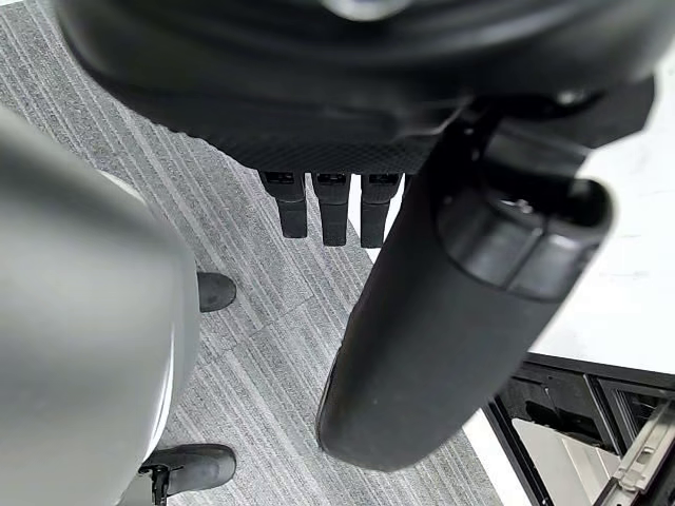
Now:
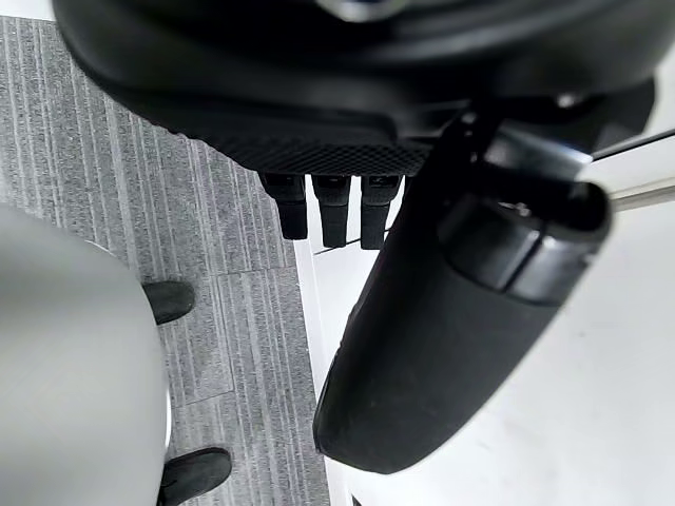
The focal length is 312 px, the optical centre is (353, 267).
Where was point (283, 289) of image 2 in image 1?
hidden
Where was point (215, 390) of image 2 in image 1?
[298, 299]
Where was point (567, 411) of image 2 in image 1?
hidden
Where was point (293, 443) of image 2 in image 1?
hidden
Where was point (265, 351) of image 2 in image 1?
[326, 256]
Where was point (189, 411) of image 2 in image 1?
[284, 321]
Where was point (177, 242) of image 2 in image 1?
[213, 180]
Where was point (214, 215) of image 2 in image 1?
hidden
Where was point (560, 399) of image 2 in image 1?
hidden
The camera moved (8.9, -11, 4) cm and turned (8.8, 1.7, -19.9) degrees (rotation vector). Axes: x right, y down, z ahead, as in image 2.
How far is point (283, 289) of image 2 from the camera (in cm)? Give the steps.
Match in image 1: hidden, so can't triangulate
Estimated depth ≈ 62.5 cm
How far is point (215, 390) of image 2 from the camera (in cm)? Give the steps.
Match in image 1: (298, 299)
Lens distortion: small
Corrected for the turn = (298, 299) rotated by (-8.8, -1.7, 19.9) degrees = (271, 325)
Shift in y = 325 − 390 = -65 px
Pixels from centre = 325 − 267 = 58 px
Depth = (focal length × move down − pixels from centre × move ahead) / shift = (312 × (-11) − 58 × 4) / (-65) = (-3432 − 232) / (-65) = -3664 / (-65) = 56.4 cm
